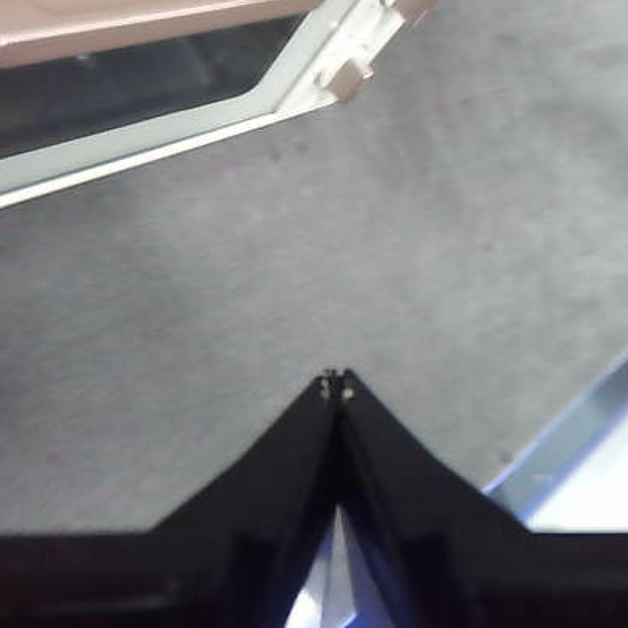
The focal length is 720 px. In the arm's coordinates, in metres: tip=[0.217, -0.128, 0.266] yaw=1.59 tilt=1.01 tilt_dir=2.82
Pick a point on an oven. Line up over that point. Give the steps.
Oven: at (119, 11)
Where the gripper would land: (65, 599)
Gap right in the picture ≈ -0.046 m (as if seen from straight overhead; perspective puts the point's pixel right of the landing spot)
Gap up in the picture ≈ 0.145 m
Picture right, in the arm's axes = (cos(yaw), sin(yaw)) = (cos(1.59), sin(1.59)) = (-0.019, 1.000)
Picture up, in the arm's axes = (-sin(yaw), cos(yaw)) = (-1.000, -0.019)
Move = gap right × picture right + gap up × picture up = -0.046 × (-0.019, 1.000) + 0.145 × (-1.000, -0.019) = (-0.144, -0.049) m
New position = tip + move = (0.217, -0.128) + (-0.144, -0.049) = (0.073, -0.177) m
Length of the move = √((-0.144)² + (-0.049)²) = 0.152 m
Lined up before the move (within 0.02 m)? 0.152 ≥ 0.02, so no
